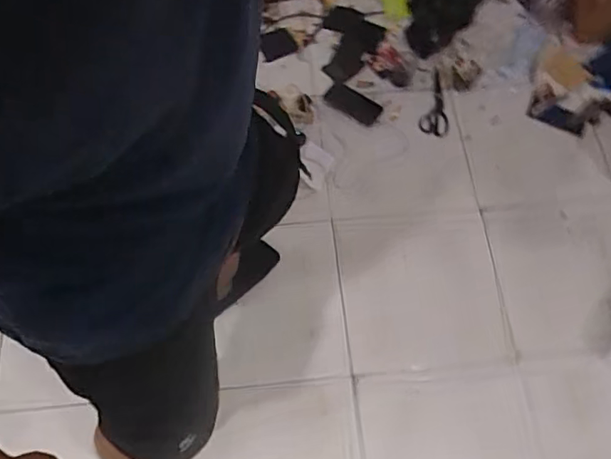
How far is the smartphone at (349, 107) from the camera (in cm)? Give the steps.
Edge pixels: (326, 91), (377, 120)
Real size across the view ≈ 16.6 cm
Size in pixels = √((377 − 326)² + (120 − 91)²) = 59 px
Focal length ≈ 540 px
Depth = focal length × real size ÷ size in pixels = 540 × 16.6 ÷ 59 = 151.9 cm
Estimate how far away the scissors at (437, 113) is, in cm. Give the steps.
Edge pixels: (439, 71), (421, 131)
Real size across the view ≈ 18.0 cm
Size in pixels = √((439 − 421)² + (131 − 71)²) = 63 px
Depth = focal length × real size ÷ size in pixels = 540 × 18.0 ÷ 63 = 154.3 cm
